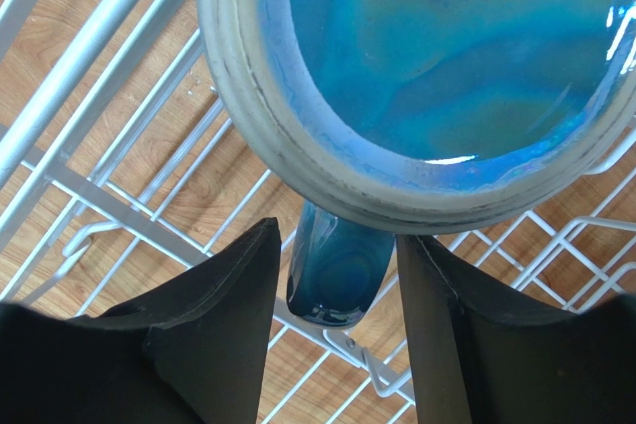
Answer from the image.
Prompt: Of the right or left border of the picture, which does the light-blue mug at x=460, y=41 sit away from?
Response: left

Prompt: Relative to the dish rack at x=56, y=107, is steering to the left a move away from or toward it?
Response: toward

